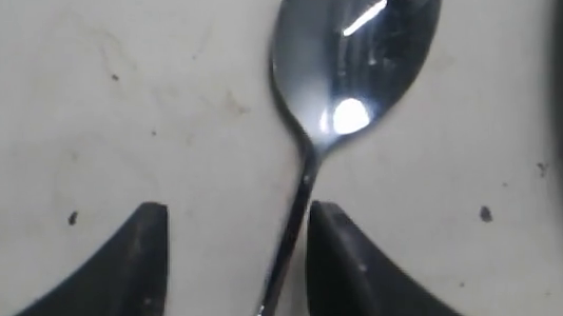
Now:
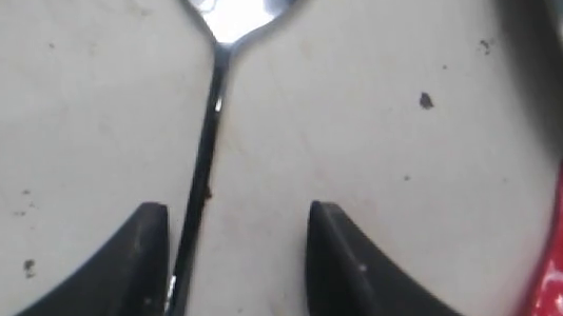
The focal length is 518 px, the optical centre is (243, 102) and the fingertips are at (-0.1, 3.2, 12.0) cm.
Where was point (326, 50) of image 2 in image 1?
[401, 159]
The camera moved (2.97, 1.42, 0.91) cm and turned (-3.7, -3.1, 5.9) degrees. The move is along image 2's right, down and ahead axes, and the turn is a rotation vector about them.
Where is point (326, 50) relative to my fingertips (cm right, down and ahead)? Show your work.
In image 1: (401, 159)
Lens distortion: small
Without the rotation = (401, 159) rotated by (3.7, 3.1, -5.9) degrees = (435, 108)
Disparity in x = 435 - 326 = 109 px
Pixels from centre = 435 - 243 = 192 px
Depth = (focal length · move right - pixels from centre · move ahead) / disparity = (518 · 2.97 - 192 · 0.91) / 109 = (1538.46 - 174.72) / 109 = 1363.74 / 109 = 12.5 cm
Right of the camera = (x - centre x) · depth / focal length = (326 - 243) · 12.5 / 518 = 2.0 cm
Down from the camera = (y - centre y) · depth / focal length = (50 - 102) · 12.5 / 518 = -1.3 cm
From the fingertips = (right, down, depth) - fingertips = (2.0, -1.3, 12.5) - (-0.1, 3.2, 12.0) = (2.1, -4.5, 0.5) cm
Between the fingers? no
